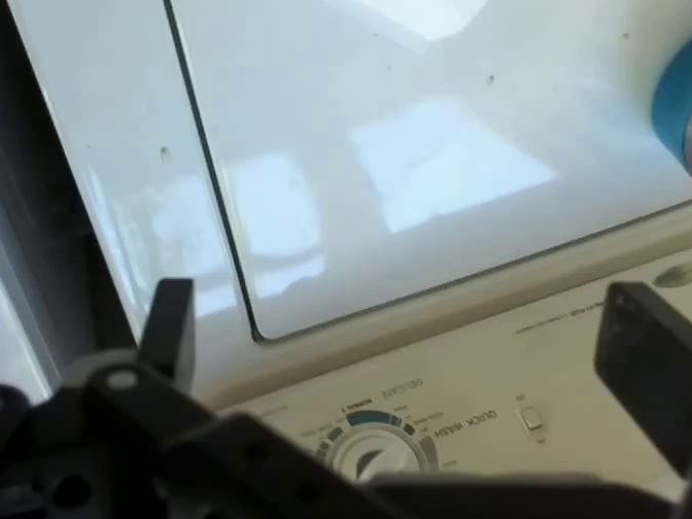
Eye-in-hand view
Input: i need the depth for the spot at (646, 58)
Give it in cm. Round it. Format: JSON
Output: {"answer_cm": 56}
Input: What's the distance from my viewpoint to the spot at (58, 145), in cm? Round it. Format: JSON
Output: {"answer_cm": 52}
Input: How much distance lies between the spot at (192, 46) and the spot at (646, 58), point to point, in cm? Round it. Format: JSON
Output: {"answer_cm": 32}
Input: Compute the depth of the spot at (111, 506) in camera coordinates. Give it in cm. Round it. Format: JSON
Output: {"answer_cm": 11}
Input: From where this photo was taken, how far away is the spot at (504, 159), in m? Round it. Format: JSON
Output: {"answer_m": 0.56}
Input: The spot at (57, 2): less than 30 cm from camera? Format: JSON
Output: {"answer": false}
